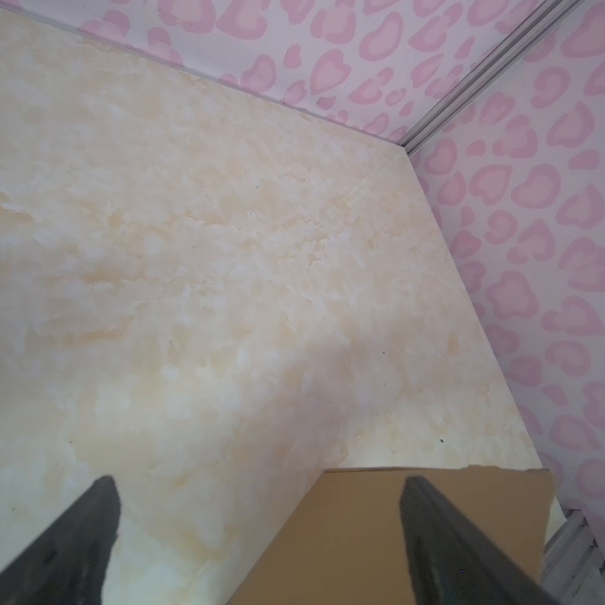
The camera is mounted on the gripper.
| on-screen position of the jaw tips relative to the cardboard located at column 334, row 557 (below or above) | Above |
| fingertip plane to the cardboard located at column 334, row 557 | 7.3 centimeters |
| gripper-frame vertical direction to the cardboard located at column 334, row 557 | Down |
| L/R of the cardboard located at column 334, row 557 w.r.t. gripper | Right |
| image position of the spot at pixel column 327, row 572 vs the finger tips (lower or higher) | Lower |
